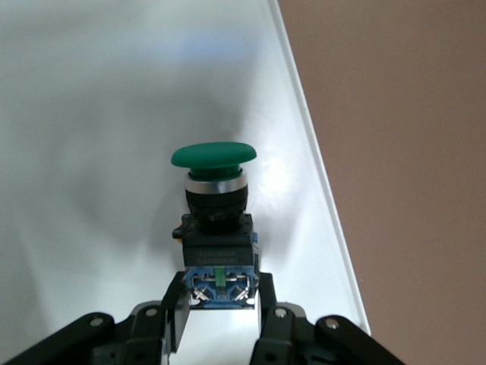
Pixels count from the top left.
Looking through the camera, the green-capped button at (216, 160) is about 0.13 metres away.
